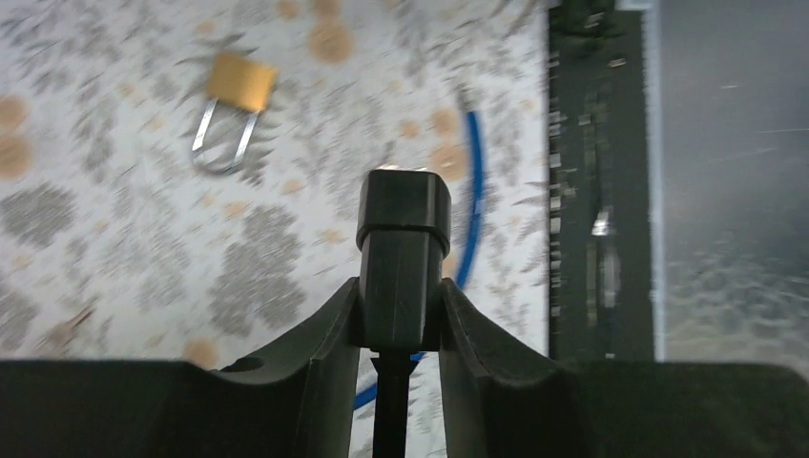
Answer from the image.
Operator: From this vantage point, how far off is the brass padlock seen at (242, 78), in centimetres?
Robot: 38.9
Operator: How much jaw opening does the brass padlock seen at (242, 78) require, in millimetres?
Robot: 49
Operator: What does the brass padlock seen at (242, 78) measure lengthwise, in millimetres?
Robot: 112
